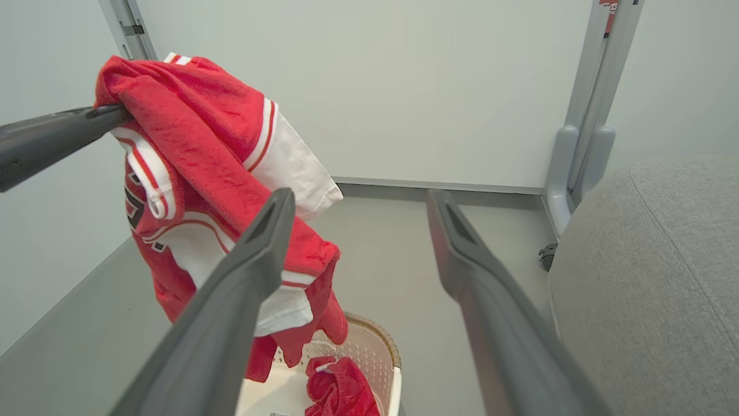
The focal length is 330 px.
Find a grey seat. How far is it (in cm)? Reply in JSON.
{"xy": [666, 271], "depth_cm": 27.2}
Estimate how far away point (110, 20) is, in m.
0.67
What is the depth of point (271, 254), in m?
0.09
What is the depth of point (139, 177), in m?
0.18
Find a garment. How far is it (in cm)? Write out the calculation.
Location: (338, 387)
Endpoints: (307, 386), (368, 386)
Apparent span = 368 − 307 = 61 px
Real span ≈ 8.6 cm
Depth = focal length × real span ÷ apparent span = 330 × 8.6 ÷ 61 = 46.5 cm
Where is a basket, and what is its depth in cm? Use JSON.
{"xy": [275, 398], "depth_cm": 51.2}
